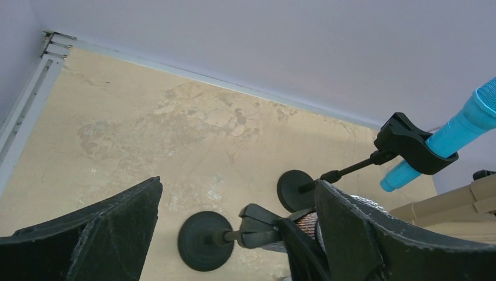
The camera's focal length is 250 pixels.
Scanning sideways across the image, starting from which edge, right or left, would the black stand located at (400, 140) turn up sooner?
right
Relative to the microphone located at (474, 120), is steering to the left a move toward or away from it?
away from
